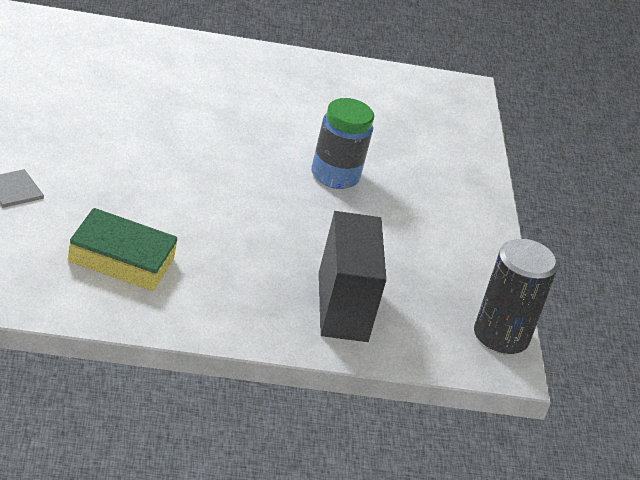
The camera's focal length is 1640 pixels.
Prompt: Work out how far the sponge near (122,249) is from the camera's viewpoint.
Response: Roughly 181 cm

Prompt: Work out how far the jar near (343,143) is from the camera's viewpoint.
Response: Roughly 198 cm

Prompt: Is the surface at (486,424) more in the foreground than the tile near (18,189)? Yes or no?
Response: No

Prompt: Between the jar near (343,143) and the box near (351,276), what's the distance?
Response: Roughly 27 cm

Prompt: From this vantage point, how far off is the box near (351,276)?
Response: Roughly 176 cm

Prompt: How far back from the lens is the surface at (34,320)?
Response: Roughly 174 cm

